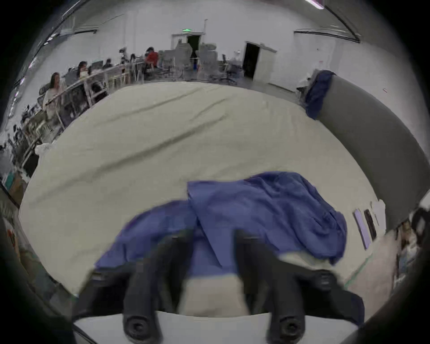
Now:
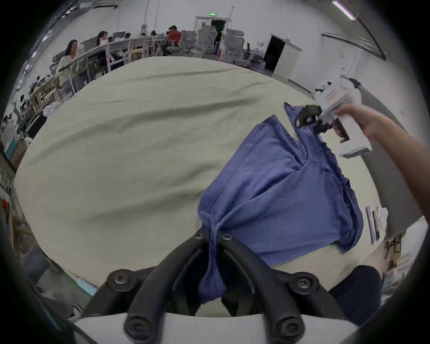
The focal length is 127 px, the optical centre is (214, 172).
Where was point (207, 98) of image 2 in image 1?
[159, 135]
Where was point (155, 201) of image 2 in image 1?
[111, 239]
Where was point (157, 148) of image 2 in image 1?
[112, 197]
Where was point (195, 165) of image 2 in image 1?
[137, 209]
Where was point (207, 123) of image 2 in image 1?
[152, 165]
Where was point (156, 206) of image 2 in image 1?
[112, 242]
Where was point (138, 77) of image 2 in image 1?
[108, 117]
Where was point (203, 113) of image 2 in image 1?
[151, 154]
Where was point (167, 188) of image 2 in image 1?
[118, 229]
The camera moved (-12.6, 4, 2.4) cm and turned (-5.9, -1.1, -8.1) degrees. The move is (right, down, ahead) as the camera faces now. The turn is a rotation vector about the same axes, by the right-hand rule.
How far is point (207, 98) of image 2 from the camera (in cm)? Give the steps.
Match in image 1: (159, 135)
Lens distortion: too large to triangulate
Depth ≈ 33.4 cm
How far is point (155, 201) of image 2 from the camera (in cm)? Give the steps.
Match in image 1: (111, 239)
Lens distortion: too large to triangulate
Depth ≈ 15.7 cm
